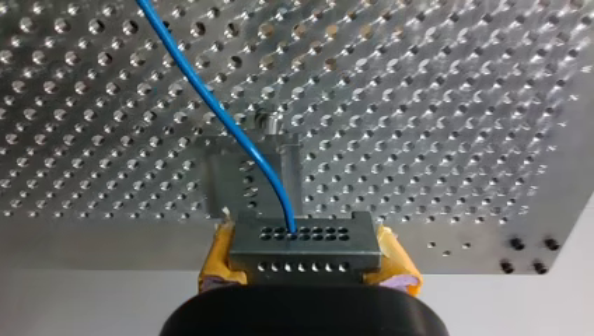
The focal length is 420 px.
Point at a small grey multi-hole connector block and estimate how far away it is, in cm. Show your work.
Pixel: (324, 255)
Opposite edges: (231, 247), (378, 247)
Size in pixels = 378 − 231 = 147 px
True size ≈ 4.0 cm
Distance from the camera = focal length × true size / size in pixels = 420 × 4.0 / 147 = 11.4 cm
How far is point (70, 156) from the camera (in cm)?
31.4
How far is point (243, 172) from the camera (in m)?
0.32
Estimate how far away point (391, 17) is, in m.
0.25
